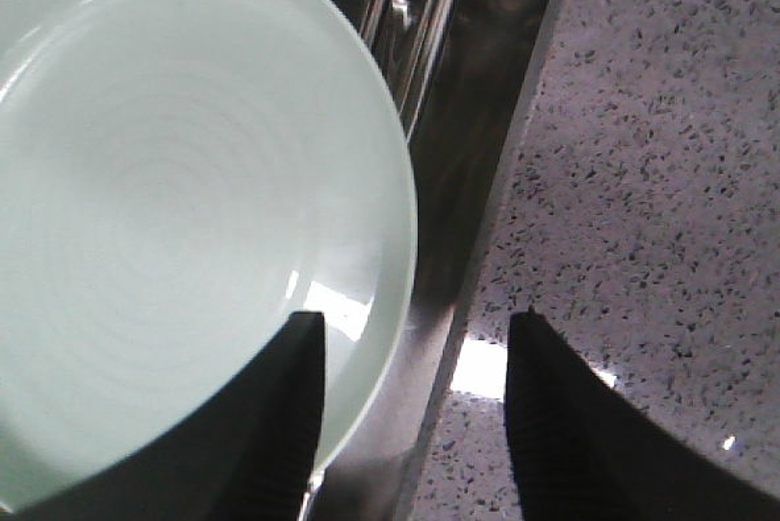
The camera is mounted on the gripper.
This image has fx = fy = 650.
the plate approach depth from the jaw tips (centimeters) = 10.1
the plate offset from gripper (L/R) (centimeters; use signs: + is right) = -6.9
